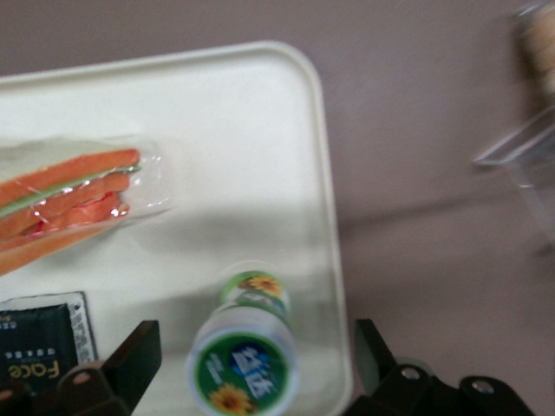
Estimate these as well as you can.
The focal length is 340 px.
| more remote of point (289, 317) and point (4, 214) | point (289, 317) |
| point (422, 132) to point (101, 369) straight line (centimetres) | 22 |
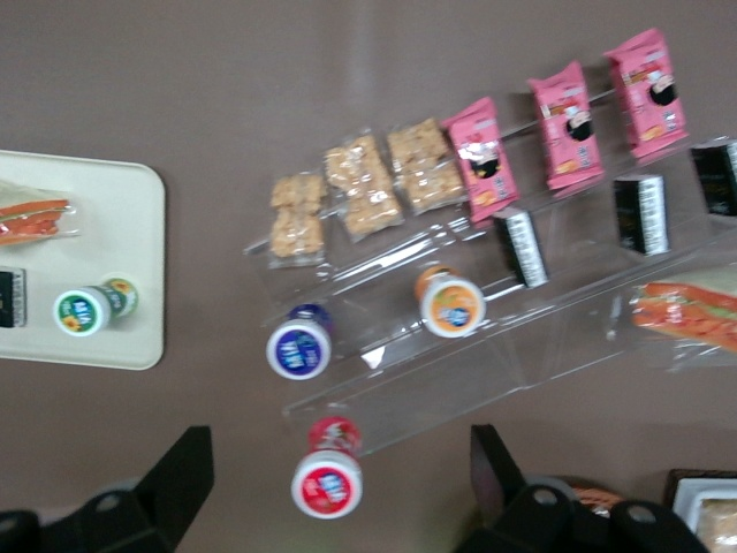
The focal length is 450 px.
| more remote of point (683, 259) and point (551, 196) | point (551, 196) |
| point (344, 537) to point (471, 167) straight line (centimetres) | 54 |
